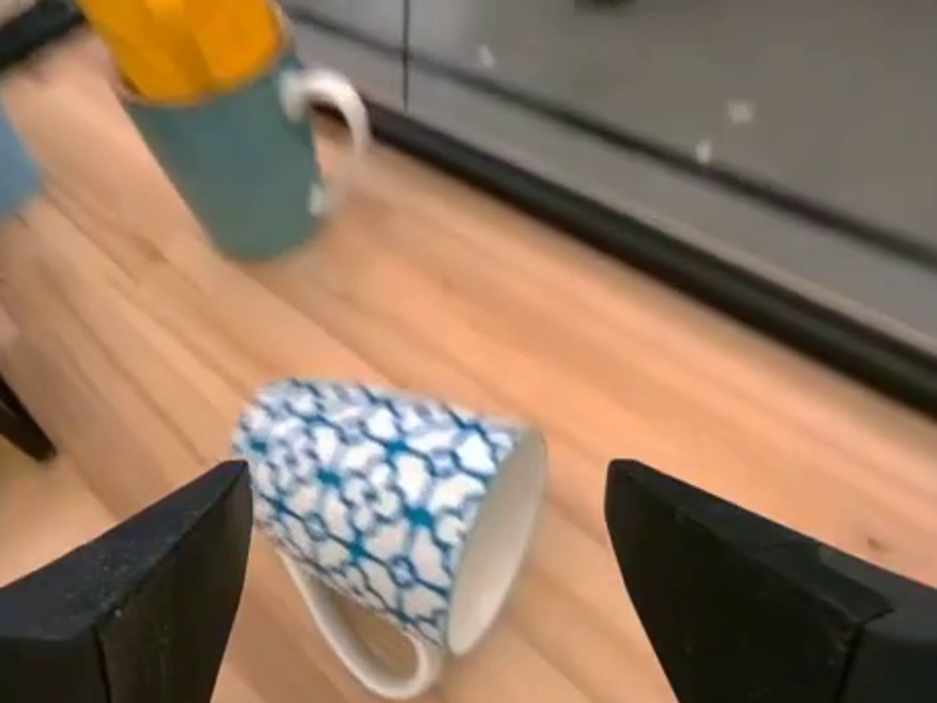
**Question:** Which way should a wrist camera swing, right or left, to re-center its view from the green mug at 231,143 to the blue-patterned white mug at 400,479?
**Answer:** Right.

**Question:** A scan reads the image's pixels row by row starting from the bottom. Which does it reach first, the blue-patterned white mug at 400,479 or the green mug at 231,143?
**Answer:** The blue-patterned white mug.

**Question:** Is it correct to say that the blue-patterned white mug at 400,479 sits nearer to the camera than the green mug at 231,143?
**Answer:** Yes.

**Question:** Reading this photo right to left, which comes first, the green mug at 231,143 or the blue-patterned white mug at 400,479?
**Answer:** The blue-patterned white mug.

**Question:** Once the picture is rotated 180 degrees, which would have the smaller top-origin y pixel value, the green mug at 231,143 or the blue-patterned white mug at 400,479?
**Answer:** The blue-patterned white mug.

